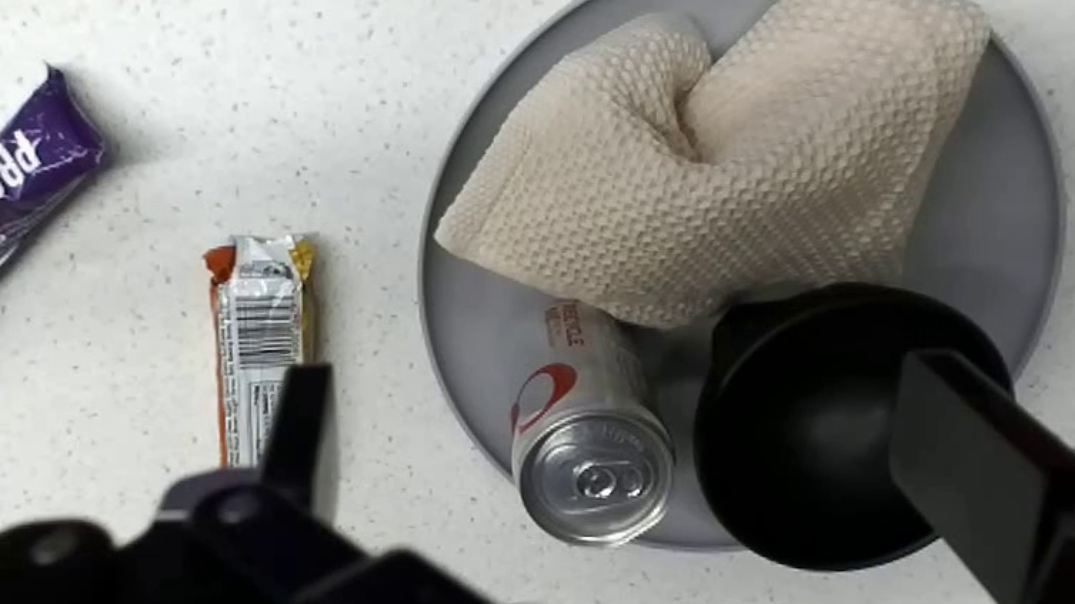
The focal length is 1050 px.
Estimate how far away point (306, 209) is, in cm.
44.1
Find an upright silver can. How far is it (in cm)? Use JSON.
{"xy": [594, 464], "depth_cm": 37.1}
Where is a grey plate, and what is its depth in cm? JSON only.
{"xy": [998, 167], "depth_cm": 43.1}
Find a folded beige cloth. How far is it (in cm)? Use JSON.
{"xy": [741, 150], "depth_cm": 37.5}
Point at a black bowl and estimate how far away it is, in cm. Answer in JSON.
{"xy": [825, 437], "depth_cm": 45.3}
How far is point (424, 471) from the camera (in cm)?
48.1
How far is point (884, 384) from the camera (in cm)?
43.5
